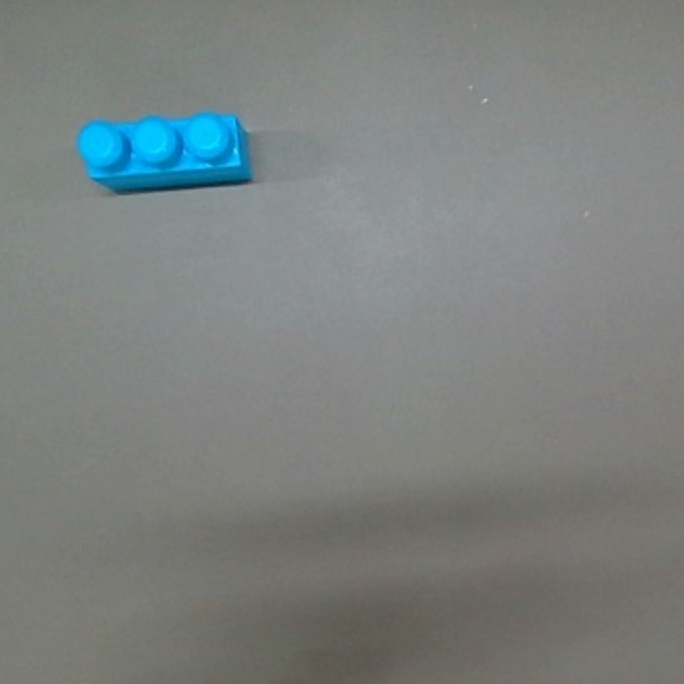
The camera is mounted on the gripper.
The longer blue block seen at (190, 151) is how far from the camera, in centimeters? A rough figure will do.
48 cm
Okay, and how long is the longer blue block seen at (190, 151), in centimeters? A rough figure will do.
10 cm
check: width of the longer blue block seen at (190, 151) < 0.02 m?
no
